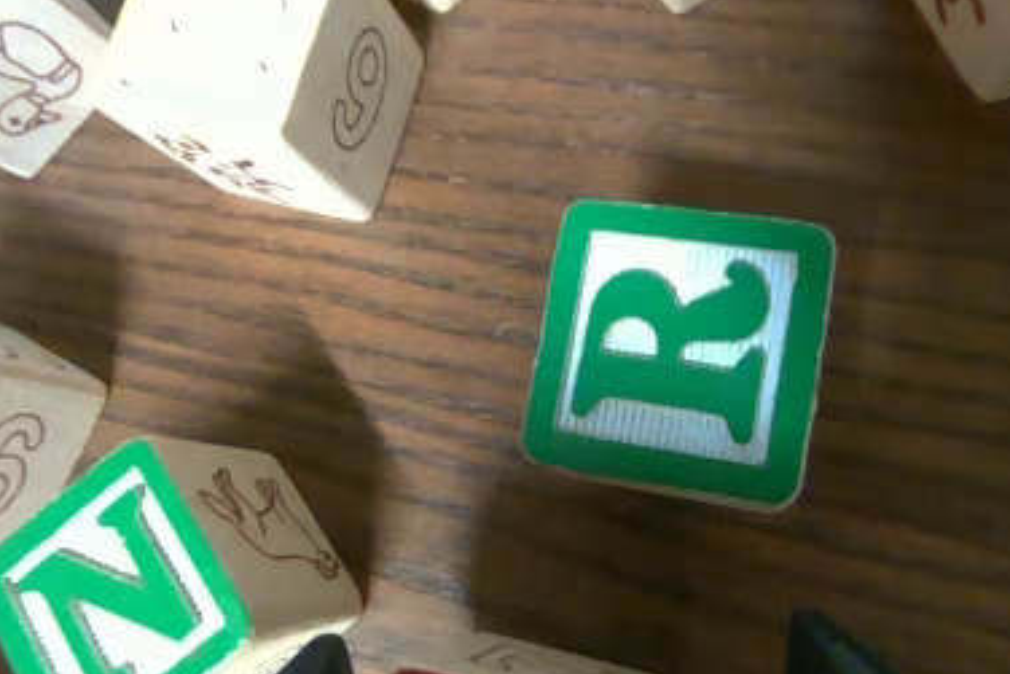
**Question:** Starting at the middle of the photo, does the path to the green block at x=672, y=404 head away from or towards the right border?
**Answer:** towards

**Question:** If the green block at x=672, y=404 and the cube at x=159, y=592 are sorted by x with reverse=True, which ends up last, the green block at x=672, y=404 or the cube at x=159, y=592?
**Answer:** the cube

